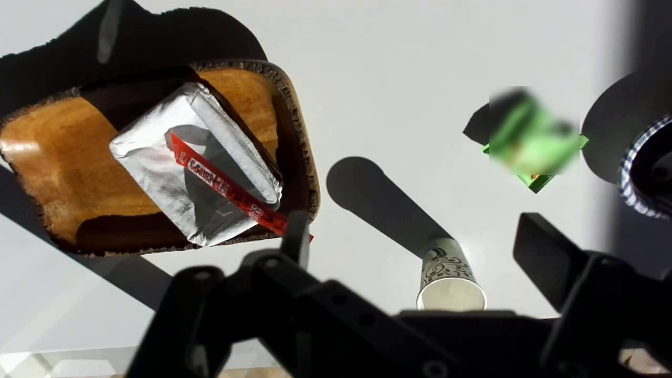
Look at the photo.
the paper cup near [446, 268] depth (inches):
19.9
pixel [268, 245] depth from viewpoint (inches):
25.4
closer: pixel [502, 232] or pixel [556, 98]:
pixel [556, 98]
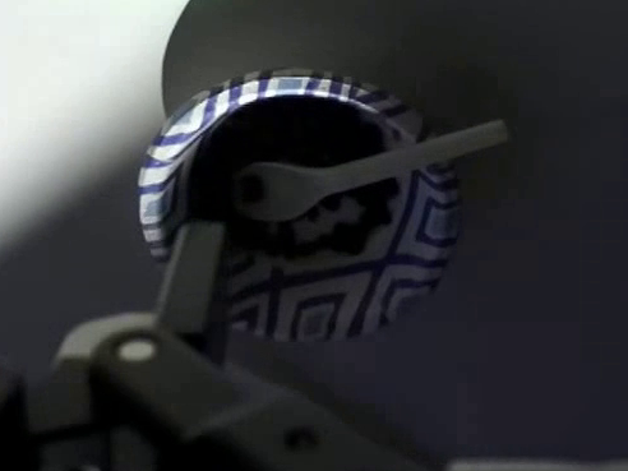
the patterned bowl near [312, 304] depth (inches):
19.2
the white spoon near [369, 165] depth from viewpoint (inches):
17.0
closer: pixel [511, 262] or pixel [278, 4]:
pixel [278, 4]
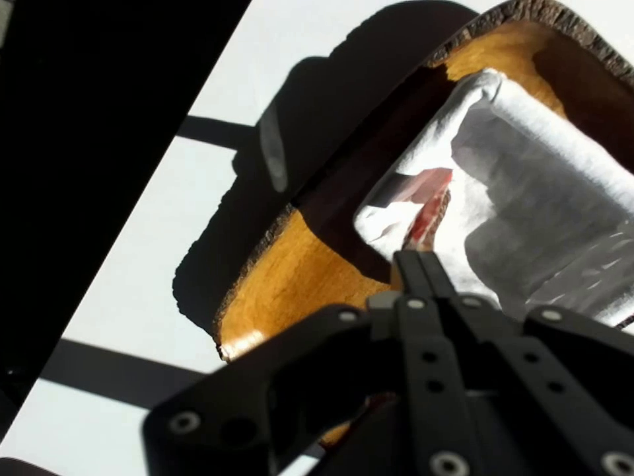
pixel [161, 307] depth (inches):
25.1
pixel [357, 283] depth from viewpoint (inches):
19.4
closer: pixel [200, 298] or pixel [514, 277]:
pixel [514, 277]
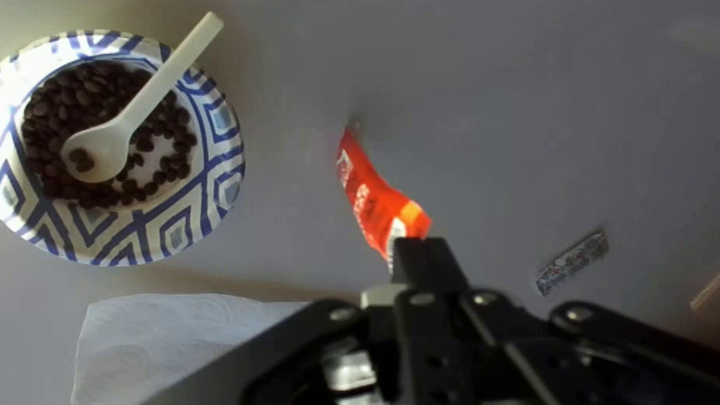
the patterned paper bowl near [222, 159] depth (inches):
14.1
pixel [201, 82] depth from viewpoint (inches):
12.7
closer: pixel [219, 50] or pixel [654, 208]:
pixel [219, 50]
